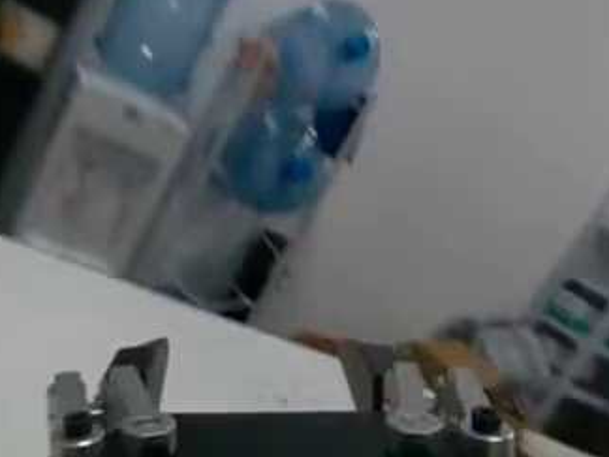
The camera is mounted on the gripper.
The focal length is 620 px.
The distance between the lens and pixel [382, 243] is 233 centimeters.
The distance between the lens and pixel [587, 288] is 263 centimeters.
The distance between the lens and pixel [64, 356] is 48 centimeters.
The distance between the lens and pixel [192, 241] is 204 centimeters.
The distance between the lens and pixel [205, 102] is 187 centimeters.
